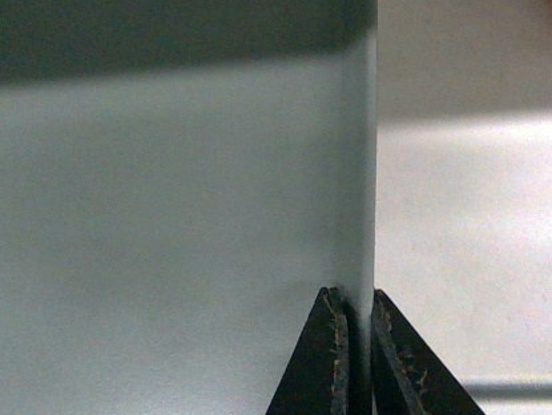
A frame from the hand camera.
From where this photo was taken, how far away is the spot at pixel column 405, row 73 in inches?
That's 11.6 inches.
Find the depth of the spot at pixel column 64, row 362. Report lengths in inches.
I'd estimate 4.5 inches.
In this picture, how far from the camera is the spot at pixel column 168, row 325 in inches?
It's 4.4 inches away.
